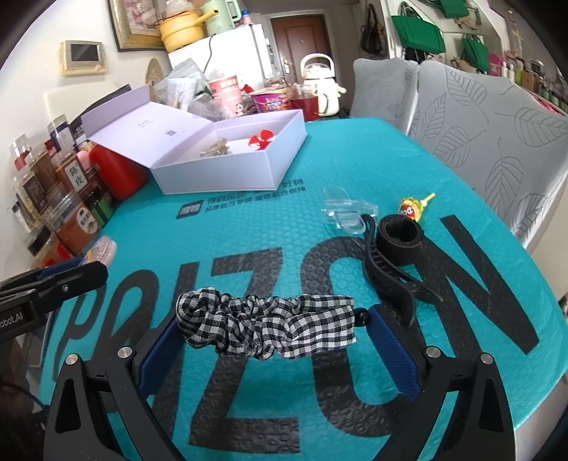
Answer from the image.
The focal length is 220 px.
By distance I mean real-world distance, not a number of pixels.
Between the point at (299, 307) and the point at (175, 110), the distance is 55.6 cm.
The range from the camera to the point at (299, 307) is 10.6 cm.
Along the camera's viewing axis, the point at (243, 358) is 13.8 cm out.
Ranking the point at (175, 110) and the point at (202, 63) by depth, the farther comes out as the point at (202, 63).
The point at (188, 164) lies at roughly 29.1 cm from the camera.
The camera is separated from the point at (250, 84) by 90.1 cm.
